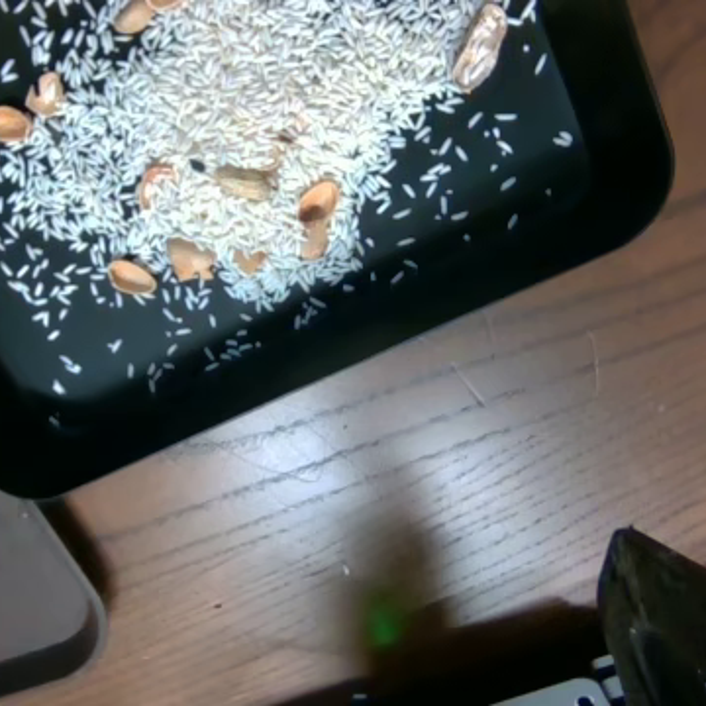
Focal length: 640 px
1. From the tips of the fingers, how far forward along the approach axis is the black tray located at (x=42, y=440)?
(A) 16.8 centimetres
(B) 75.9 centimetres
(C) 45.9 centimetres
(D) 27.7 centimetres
(A) 16.8 centimetres
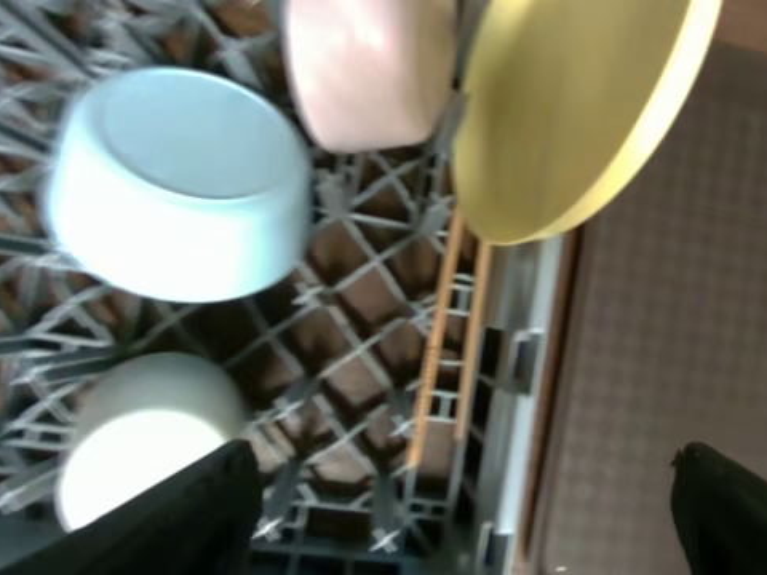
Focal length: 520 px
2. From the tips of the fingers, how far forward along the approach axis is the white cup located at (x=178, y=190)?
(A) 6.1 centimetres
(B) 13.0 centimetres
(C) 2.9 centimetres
(B) 13.0 centimetres
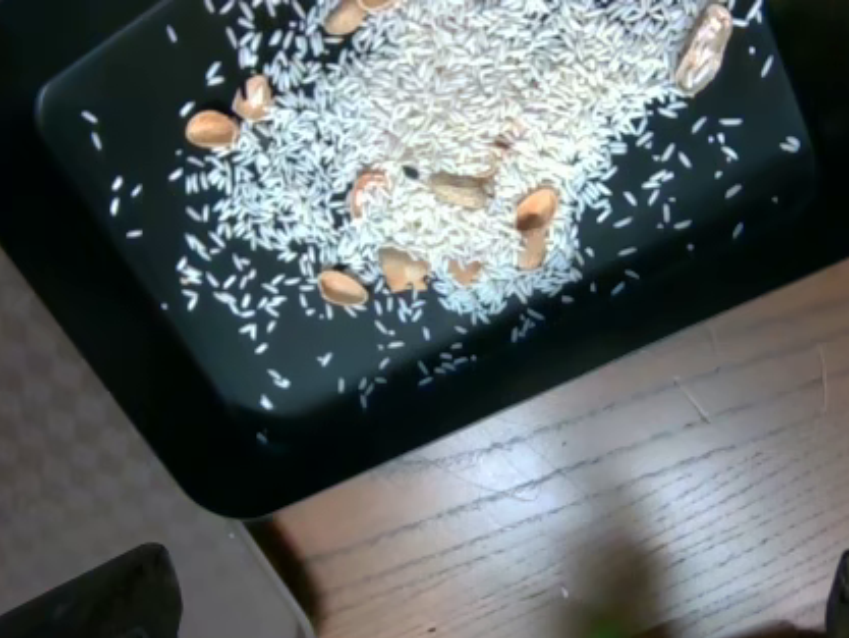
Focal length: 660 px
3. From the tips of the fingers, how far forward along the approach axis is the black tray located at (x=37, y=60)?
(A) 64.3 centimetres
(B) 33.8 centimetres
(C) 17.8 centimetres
(C) 17.8 centimetres
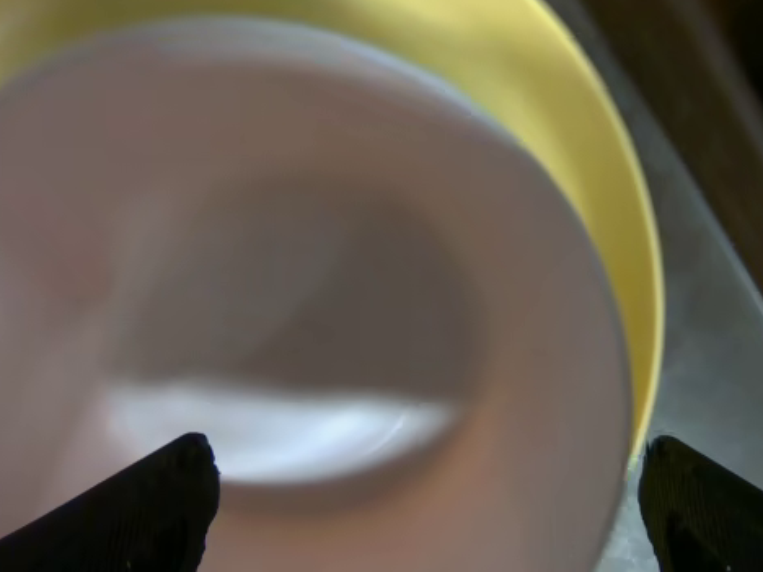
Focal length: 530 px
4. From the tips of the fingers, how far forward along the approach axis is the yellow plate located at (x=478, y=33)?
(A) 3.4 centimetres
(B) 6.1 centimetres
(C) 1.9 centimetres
(B) 6.1 centimetres
